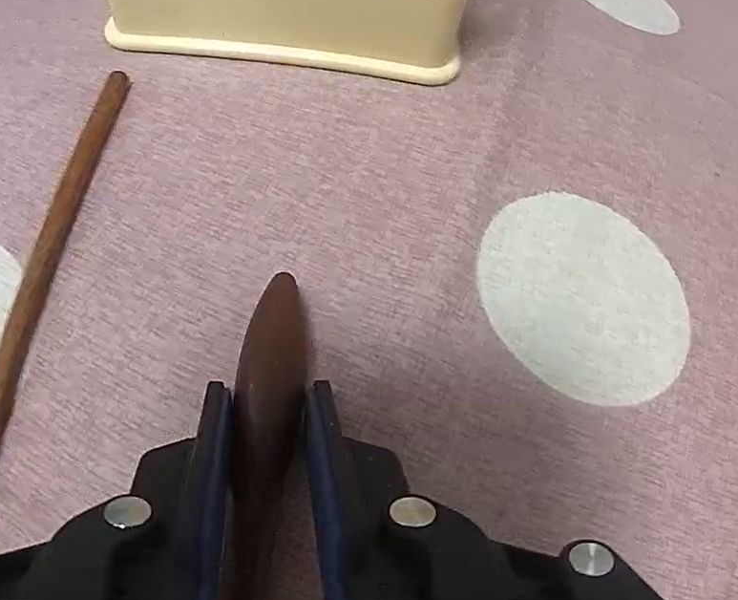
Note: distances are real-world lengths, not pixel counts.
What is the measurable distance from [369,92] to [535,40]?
3.47 inches

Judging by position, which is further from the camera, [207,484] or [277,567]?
[277,567]

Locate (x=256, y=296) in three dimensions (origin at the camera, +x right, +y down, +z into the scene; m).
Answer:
(-0.029, -0.001, 0.148)

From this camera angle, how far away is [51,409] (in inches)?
4.88

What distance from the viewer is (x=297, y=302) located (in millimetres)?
143

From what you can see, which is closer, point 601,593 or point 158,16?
point 601,593

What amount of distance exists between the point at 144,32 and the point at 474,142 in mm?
125

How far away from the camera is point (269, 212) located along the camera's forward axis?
16.2 centimetres

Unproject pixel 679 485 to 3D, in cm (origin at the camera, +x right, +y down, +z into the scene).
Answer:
(8.5, 5.0, 13.7)

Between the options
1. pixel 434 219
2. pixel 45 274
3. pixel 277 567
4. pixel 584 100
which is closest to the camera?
pixel 277 567

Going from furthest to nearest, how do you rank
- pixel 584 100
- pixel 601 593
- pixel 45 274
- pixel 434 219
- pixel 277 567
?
1. pixel 584 100
2. pixel 434 219
3. pixel 45 274
4. pixel 277 567
5. pixel 601 593

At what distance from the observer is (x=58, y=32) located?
0.640 ft

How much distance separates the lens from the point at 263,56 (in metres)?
0.193

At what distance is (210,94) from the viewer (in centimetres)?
18.4

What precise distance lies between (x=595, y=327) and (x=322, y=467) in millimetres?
99

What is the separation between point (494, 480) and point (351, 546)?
0.221ft

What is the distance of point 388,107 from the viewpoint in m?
0.192

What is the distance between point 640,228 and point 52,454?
0.184 meters

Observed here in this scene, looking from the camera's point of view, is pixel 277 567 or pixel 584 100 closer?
pixel 277 567

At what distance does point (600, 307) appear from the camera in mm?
162

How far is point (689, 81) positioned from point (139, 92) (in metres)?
0.242

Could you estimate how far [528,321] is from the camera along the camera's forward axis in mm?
156

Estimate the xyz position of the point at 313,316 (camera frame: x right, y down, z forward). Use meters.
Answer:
(-0.014, 0.004, 0.148)
